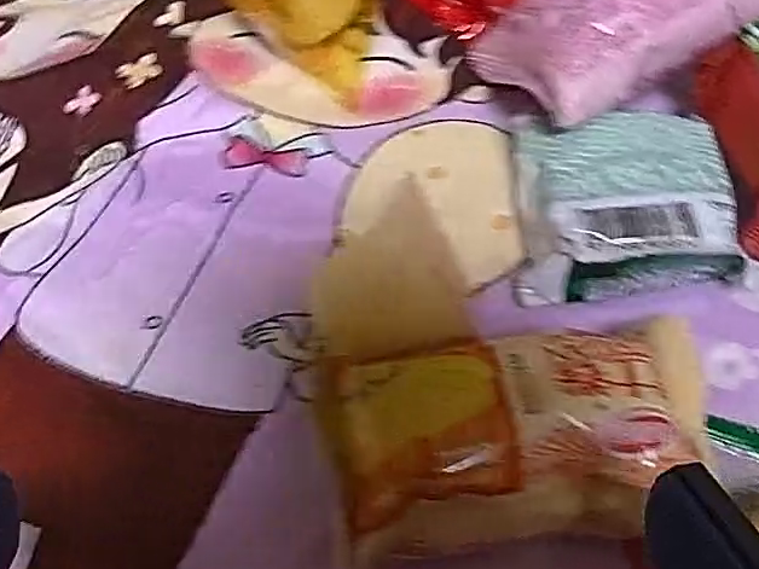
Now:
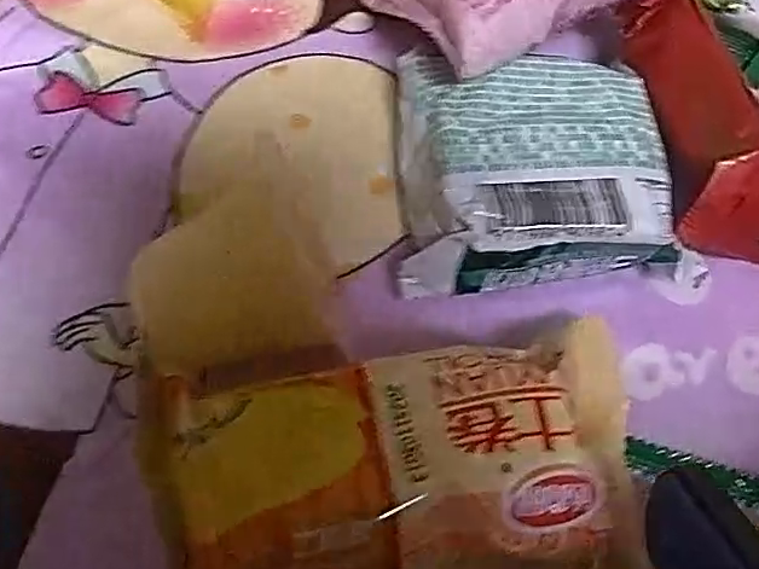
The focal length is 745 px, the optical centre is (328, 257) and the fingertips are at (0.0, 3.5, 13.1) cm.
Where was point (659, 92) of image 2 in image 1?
[724, 133]
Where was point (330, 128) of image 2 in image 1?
[461, 177]
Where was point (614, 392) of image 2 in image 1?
[696, 378]
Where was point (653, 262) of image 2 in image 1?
[728, 274]
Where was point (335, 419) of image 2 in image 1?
[469, 378]
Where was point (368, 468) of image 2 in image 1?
[497, 413]
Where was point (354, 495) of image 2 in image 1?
[487, 433]
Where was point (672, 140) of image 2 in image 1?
[736, 171]
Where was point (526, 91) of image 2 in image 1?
[613, 138]
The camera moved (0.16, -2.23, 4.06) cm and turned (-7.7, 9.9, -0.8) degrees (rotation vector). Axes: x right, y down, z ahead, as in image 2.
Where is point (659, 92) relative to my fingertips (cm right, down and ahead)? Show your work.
In image 1: (724, 133)
Lens distortion: too large to triangulate
Depth by eye ≈ 17.2 cm
Right of the camera ≈ 8.4 cm
Down from the camera ≈ -4.2 cm
From the fingertips = (right, down, depth) - fingertips = (8.4, -4.2, 17.2) - (0.0, 3.5, 13.1) = (8.4, -7.7, 4.1) cm
Is that point where the fingertips would close? no
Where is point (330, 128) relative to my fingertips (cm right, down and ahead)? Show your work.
In image 1: (461, 177)
Lens distortion: small
Corrected for the turn = (461, 177) rotated by (7.7, -9.9, 0.8) degrees = (334, 77)
Disparity in y = 77 - 128 = -51 px
Pixels from centre = 77 - 257 = -180 px
Depth = (focal length · move down - pixels from centre · move ahead) / disparity = (745 · (-2.23) - (-180) · 4.06) / (-51) = (-1661.35 - (-730.8)) / (-51) = -930.55 / (-51) = 18.2 cm
Right of the camera = (x - centre x) · depth / focal length = (330 - 328) · 18.2 / 745 = 0.0 cm
Down from the camera = (y - centre y) · depth / focal length = (128 - 257) · 18.2 / 745 = -3.2 cm
From the fingertips = (right, down, depth) - fingertips = (0.0, -3.2, 18.2) - (0.0, 3.5, 13.1) = (0.0, -6.7, 5.1) cm
Is that point where the fingertips would close? no
